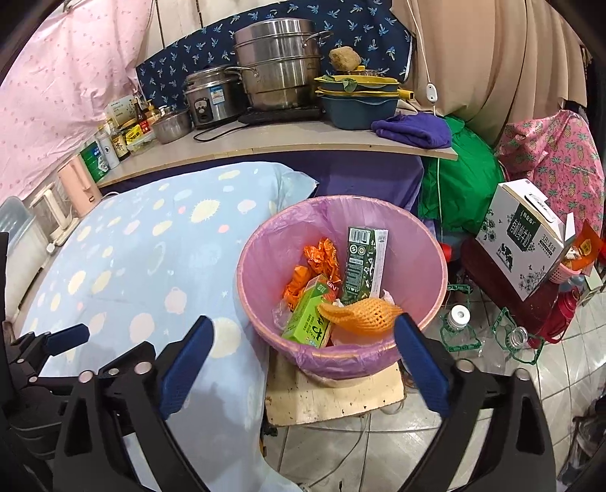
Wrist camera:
<question>Assuming x increases rightward, does the round pink-lined trash bin at (415, 275) have a smaller x-coordinate than the image's centre pixel? Format: JSON</question>
<answer>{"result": "no"}</answer>
<question>If air were blown at the round pink-lined trash bin at (415, 275) from the photo's middle outward, which way would the round pink-lined trash bin at (415, 275) be pushed, right or left? Format: JSON</question>
<answer>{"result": "right"}</answer>
